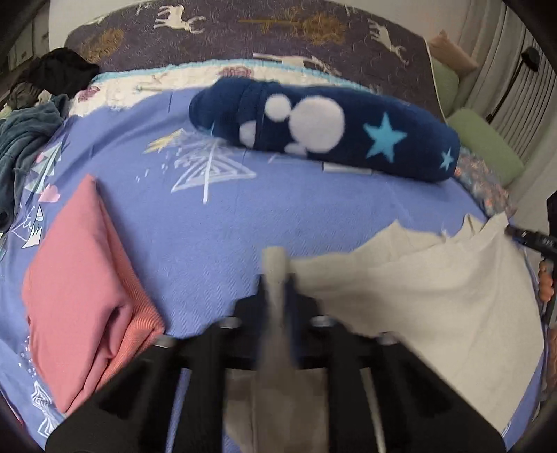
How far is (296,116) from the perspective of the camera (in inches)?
8.05

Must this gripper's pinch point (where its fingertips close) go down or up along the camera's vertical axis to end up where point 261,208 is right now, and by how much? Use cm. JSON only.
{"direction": "up", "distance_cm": 4.9}

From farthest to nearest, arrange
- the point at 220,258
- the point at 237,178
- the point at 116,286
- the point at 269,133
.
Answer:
the point at 269,133 → the point at 237,178 → the point at 220,258 → the point at 116,286

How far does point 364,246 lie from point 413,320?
67mm

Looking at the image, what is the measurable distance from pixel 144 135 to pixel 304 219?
1.148 feet

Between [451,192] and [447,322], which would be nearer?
[447,322]

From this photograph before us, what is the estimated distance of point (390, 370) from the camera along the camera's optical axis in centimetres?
5.1

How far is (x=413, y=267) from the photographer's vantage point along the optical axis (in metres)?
0.140

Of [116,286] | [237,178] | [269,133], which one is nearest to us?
[116,286]

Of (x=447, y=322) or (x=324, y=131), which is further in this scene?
(x=324, y=131)

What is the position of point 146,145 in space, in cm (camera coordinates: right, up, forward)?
(-21.3, 13.3, 28.8)

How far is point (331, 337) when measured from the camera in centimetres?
6.9

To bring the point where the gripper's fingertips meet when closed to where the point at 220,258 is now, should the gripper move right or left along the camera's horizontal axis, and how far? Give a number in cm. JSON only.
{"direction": "left", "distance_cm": 3.9}

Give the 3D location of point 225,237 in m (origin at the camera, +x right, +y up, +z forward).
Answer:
(-0.037, -0.009, 0.155)

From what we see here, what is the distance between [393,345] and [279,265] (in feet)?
0.275

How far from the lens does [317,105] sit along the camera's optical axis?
0.196m

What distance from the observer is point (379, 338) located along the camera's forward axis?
68 millimetres

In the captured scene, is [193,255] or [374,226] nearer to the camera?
[193,255]

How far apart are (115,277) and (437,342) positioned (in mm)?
216

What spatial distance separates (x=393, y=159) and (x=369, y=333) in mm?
192

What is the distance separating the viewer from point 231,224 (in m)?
0.162

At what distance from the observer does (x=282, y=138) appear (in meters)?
0.227

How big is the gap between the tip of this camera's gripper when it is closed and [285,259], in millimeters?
16

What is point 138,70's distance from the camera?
46.4 centimetres

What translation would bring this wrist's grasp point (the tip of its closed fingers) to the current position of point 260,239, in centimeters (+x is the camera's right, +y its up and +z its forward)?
(-1.1, 2.5, 2.4)

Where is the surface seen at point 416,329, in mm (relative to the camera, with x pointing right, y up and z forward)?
(95, -69, 109)

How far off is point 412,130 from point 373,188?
0.089 metres
